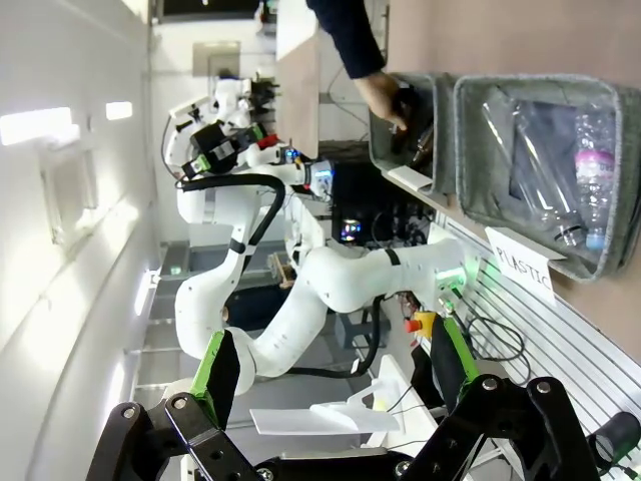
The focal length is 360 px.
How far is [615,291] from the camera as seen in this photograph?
0.360m

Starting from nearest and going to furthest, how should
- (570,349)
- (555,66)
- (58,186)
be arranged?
(555,66), (570,349), (58,186)

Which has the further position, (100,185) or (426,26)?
(100,185)

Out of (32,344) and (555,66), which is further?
(32,344)

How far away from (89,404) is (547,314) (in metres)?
3.243

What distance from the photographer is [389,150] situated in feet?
2.836

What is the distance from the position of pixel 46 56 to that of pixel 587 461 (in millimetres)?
3539

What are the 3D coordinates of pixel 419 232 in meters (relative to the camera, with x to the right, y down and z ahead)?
(0.730, -0.111, 2.660)

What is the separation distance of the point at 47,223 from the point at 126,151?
7.624 feet

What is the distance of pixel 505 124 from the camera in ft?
1.658

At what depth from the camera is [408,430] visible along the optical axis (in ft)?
3.312

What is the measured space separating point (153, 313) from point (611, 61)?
4890 mm

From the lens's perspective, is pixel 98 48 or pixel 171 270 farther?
pixel 171 270

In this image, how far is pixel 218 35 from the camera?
191.45 inches

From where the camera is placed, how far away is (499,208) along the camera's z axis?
554mm

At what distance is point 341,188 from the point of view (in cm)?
197.5

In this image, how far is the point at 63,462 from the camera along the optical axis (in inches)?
70.60

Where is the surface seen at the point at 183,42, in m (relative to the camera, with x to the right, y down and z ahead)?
(-2.116, -3.162, 4.753)

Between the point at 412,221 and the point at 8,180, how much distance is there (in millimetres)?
2951

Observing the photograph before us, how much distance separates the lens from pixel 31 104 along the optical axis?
1.994 meters

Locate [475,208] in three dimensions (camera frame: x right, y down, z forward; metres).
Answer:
(0.251, -0.063, 0.558)

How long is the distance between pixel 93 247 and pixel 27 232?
114.4 cm

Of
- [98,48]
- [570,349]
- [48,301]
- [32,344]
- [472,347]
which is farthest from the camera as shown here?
[98,48]
